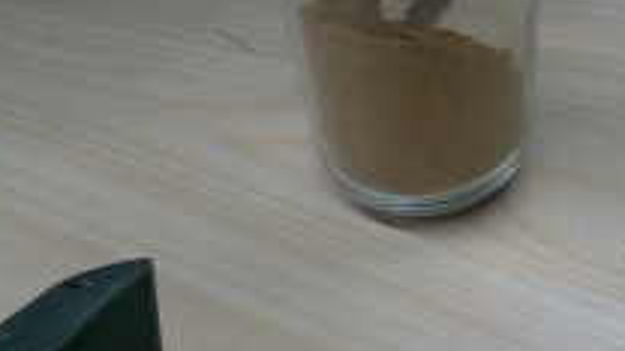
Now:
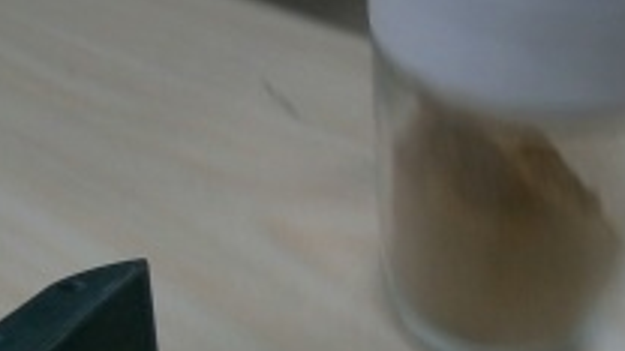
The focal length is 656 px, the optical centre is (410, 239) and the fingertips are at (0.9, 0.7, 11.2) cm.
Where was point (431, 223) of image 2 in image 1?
[342, 73]
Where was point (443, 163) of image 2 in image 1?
[340, 6]
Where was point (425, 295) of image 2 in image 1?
[353, 152]
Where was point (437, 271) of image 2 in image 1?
[357, 123]
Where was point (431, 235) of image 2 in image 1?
[345, 86]
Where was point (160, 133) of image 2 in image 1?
[129, 80]
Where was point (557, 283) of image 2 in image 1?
[467, 117]
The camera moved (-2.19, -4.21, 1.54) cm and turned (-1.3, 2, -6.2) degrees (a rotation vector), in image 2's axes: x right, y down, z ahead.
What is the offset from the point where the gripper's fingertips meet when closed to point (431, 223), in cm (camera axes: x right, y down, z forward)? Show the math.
Match in image 1: (342, 73)
Lens distortion: small
Corrected for the turn = (342, 73) rotated by (1.3, -2, 6.2) degrees = (338, 49)
Parallax in y = 49 - 223 = -174 px
Pixels from centre = 49 - 239 = -190 px
Depth = (focal length * move down - pixels from centre * move ahead) / parallax = (656 * (-4.21) - (-190) * 1.54) / (-174) = (-2761.76 - (-292.6)) / (-174) = -2469.16 / (-174) = 14.2 cm
Right of the camera = (x - centre x) * depth / focal length = (431 - 410) * 14.2 / 656 = 0.5 cm
Down from the camera = (y - centre y) * depth / focal length = (223 - 239) * 14.2 / 656 = -0.3 cm
Offset = (right, down, depth) - fingertips = (0.5, -0.3, 14.2) - (0.9, 0.7, 11.2) = (-0.4, -1.0, 3.0) cm
Would closing now pinch that exact spot? no
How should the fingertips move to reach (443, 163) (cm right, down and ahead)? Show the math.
Match in image 1: (340, 6)
Lens distortion: small
Corrected for the turn = (340, 6) rotated by (1.3, -2, 6.2) degrees = (343, -19)
Parallax in y = -19 - 163 = -182 px
Pixels from centre = -19 - 239 = -258 px
Depth = (focal length * move down - pixels from centre * move ahead) / parallax = (656 * (-4.21) - (-258) * 1.54) / (-182) = (-2761.76 - (-397.32)) / (-182) = -2364.44 / (-182) = 13.0 cm
Right of the camera = (x - centre x) * depth / focal length = (443 - 410) * 13.0 / 656 = 0.7 cm
Down from the camera = (y - centre y) * depth / focal length = (163 - 239) * 13.0 / 656 = -1.5 cm
Offset = (right, down, depth) - fingertips = (0.7, -1.5, 13.0) - (0.9, 0.7, 11.2) = (-0.2, -2.2, 1.8) cm
Would closing now pinch that exact spot? no
